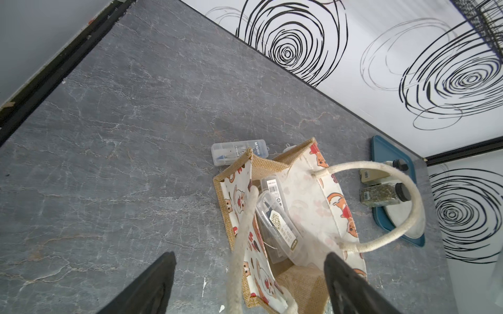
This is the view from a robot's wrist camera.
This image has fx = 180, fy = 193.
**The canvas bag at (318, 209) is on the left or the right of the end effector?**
right

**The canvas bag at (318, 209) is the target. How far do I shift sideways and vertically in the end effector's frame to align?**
right by 121 millimeters, down by 128 millimeters

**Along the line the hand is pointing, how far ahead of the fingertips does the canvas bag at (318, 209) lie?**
about 177 millimeters

